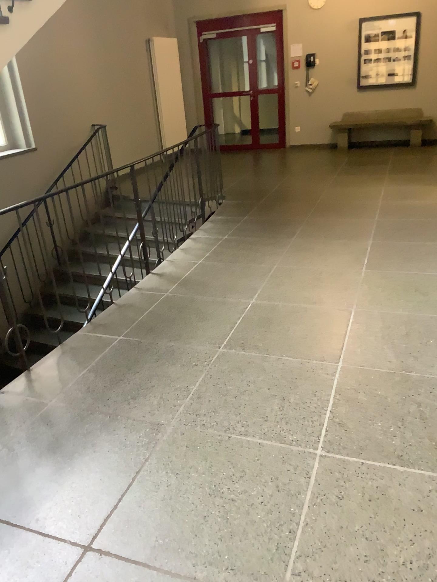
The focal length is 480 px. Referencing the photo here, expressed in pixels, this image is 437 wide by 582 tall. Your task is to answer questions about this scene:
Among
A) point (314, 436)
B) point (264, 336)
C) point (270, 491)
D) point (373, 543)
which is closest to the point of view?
point (373, 543)

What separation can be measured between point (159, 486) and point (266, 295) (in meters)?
1.81

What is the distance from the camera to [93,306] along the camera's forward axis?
130 inches

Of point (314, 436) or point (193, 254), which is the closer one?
point (314, 436)

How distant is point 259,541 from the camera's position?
1.66 metres

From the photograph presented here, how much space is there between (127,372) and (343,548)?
1.48 metres

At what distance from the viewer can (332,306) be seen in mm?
3223

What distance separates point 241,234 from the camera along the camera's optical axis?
15.7 ft

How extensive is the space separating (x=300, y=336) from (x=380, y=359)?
49cm

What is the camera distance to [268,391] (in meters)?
2.45

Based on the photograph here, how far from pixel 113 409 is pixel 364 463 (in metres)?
1.20

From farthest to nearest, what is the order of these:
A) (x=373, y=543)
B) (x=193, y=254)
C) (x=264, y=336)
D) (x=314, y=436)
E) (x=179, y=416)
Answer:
(x=193, y=254) > (x=264, y=336) > (x=179, y=416) > (x=314, y=436) > (x=373, y=543)

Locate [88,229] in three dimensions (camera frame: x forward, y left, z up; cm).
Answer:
(350, 93, 40)

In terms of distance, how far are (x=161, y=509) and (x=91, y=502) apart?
0.94ft

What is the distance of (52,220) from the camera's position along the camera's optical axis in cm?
298

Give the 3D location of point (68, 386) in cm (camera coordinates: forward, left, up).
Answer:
(261, 80, -55)

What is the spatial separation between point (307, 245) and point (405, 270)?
963 mm

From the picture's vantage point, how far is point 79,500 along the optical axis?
189cm

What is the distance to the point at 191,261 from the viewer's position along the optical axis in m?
4.22

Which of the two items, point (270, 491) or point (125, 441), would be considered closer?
point (270, 491)

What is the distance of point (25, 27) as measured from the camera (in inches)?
142

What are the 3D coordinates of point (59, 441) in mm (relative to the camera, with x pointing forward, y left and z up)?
(2217, 726, -718)
